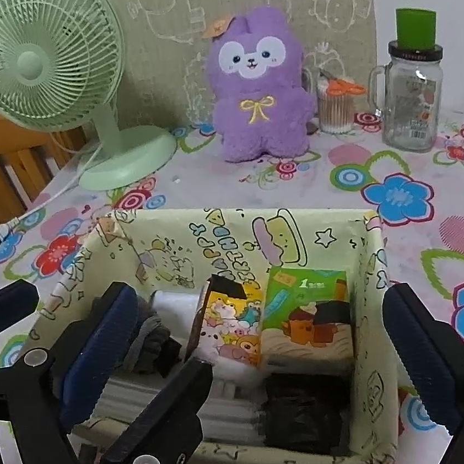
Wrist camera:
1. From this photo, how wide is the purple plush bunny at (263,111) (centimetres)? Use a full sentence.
The real-world width of the purple plush bunny at (263,111) is close to 12.1 centimetres.
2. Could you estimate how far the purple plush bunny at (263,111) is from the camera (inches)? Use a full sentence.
From the viewpoint of this photo, the purple plush bunny at (263,111) is 16.6 inches away.
